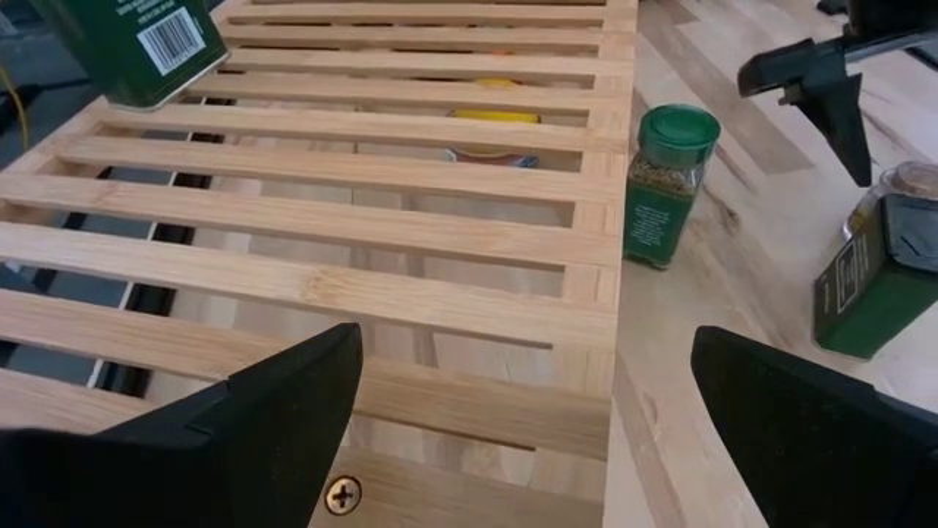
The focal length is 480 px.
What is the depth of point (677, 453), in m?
0.259
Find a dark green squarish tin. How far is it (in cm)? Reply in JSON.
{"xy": [144, 44], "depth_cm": 21.1}
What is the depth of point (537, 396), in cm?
11.2
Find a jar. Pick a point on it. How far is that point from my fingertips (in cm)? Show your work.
Where the fingertips would meet: pixel (516, 352), depth ≈ 11.0 cm
Jar: pixel (679, 131), depth ≈ 27.3 cm
Forward = object depth - fingertip depth = 27.3 - 11.0 = 16.3 cm
Right of the fingertips ≈ 10.9 cm
Down from the fingertips ≈ -9.9 cm
Distance = √(forward² + right² + down²) = √(16.3² + 10.9² + (-9.9)²) = 22.0 cm
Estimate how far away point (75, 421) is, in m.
0.117
